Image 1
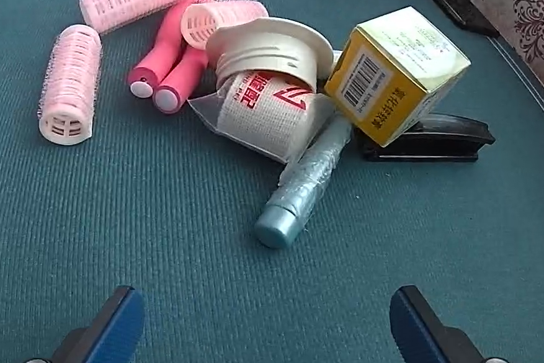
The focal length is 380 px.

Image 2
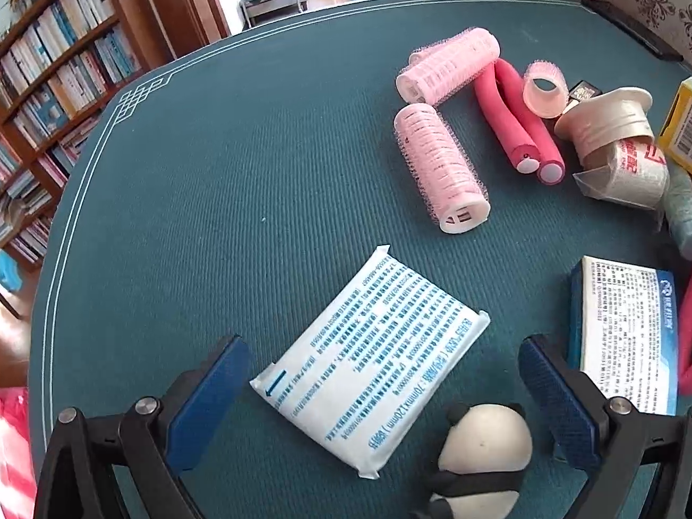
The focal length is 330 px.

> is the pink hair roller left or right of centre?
right
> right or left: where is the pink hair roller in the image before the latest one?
left
